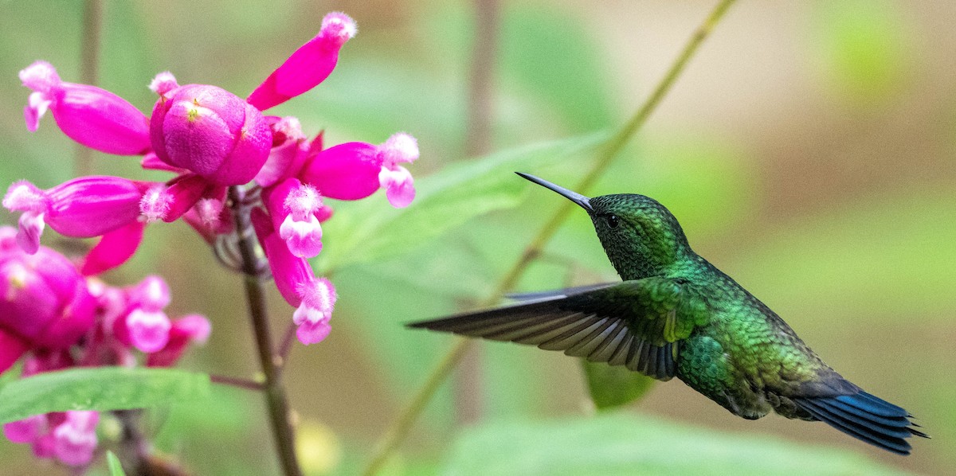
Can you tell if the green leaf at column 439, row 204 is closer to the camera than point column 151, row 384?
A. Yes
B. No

B.

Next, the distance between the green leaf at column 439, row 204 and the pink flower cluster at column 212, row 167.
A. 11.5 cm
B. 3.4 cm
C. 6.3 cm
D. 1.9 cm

C.

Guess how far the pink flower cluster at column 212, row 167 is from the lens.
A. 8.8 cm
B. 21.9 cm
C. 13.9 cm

B.

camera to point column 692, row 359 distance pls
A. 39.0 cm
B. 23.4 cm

B.

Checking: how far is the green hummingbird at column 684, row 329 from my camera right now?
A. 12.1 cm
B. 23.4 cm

B.

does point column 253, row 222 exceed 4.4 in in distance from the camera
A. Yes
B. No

A.

